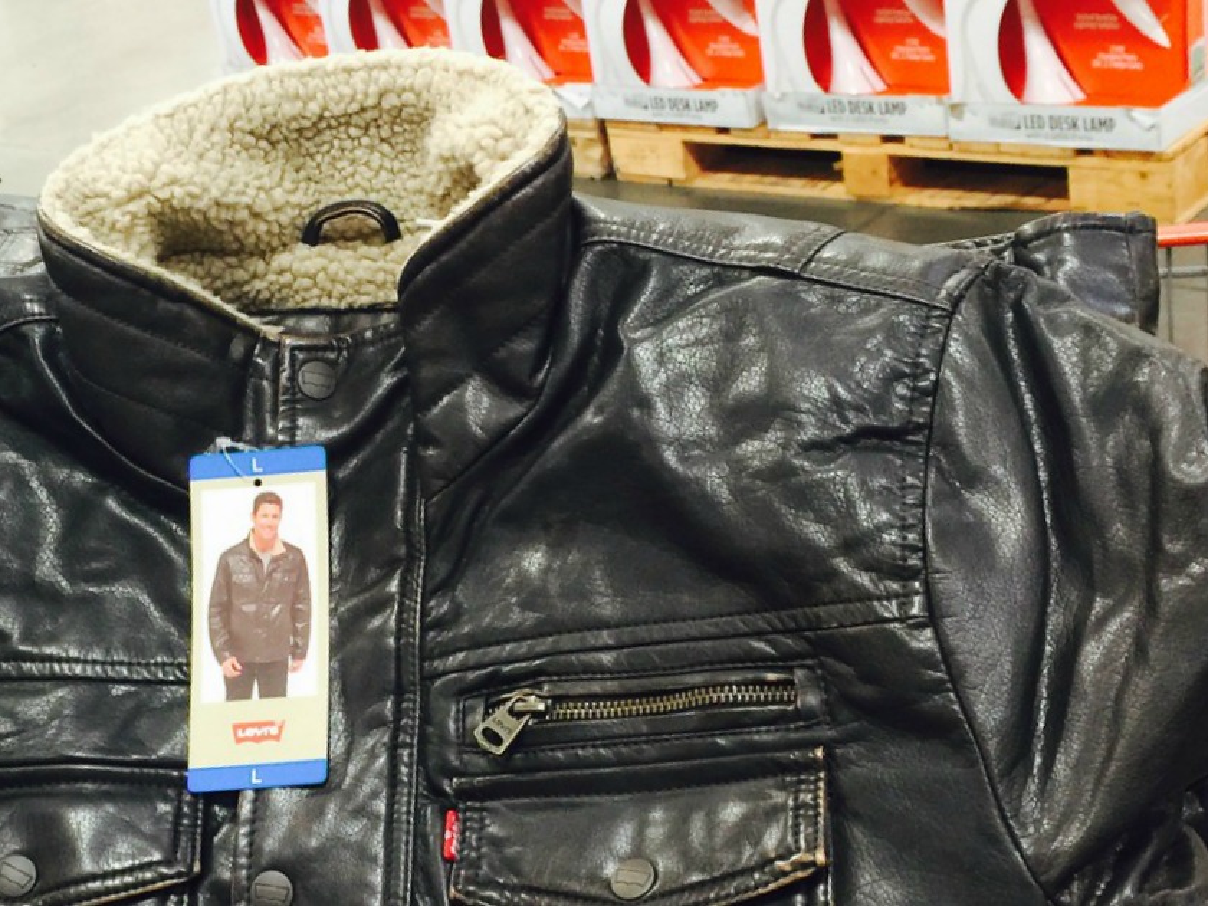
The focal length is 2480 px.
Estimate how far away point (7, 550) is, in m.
1.01
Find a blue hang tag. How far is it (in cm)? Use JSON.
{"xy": [256, 620], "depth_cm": 96.9}
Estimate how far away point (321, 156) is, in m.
1.05
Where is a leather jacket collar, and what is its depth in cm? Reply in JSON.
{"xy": [259, 331], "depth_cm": 98.6}
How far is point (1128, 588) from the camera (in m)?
0.84
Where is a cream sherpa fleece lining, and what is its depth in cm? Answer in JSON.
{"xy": [298, 164], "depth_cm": 105.8}
